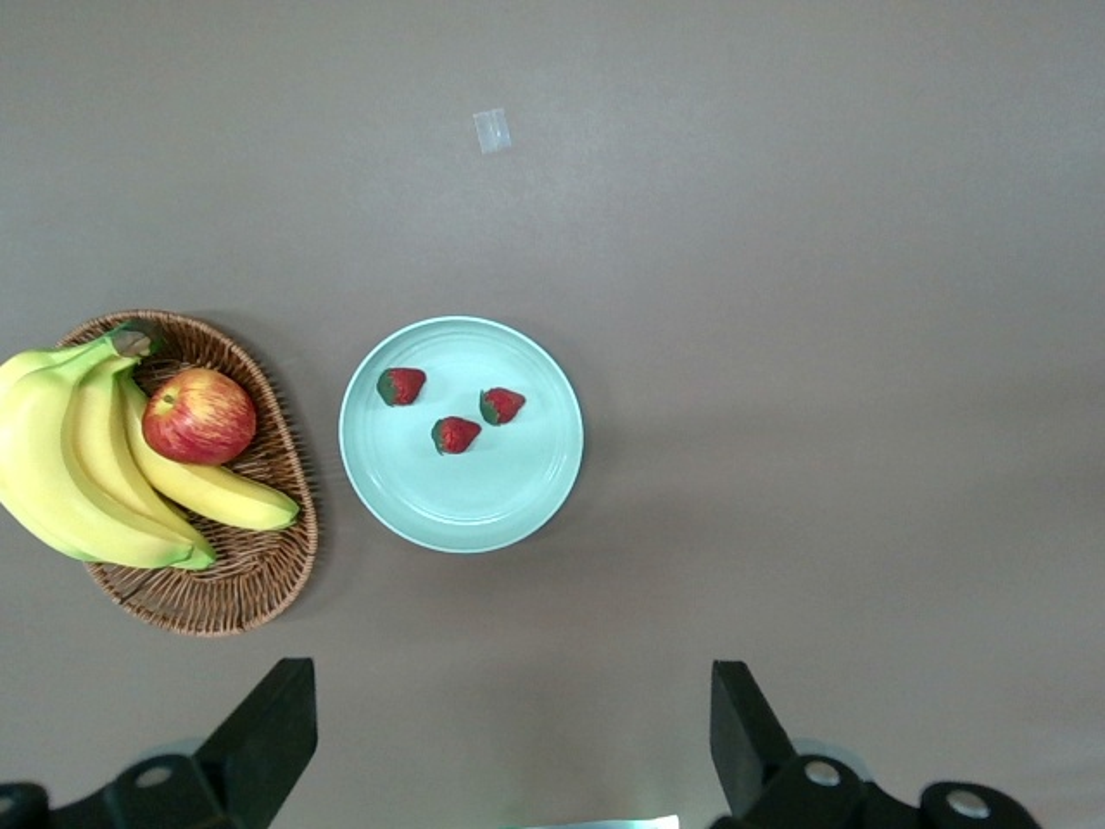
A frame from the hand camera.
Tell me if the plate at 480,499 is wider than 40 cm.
No.
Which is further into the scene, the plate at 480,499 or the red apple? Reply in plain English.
My answer is the plate.
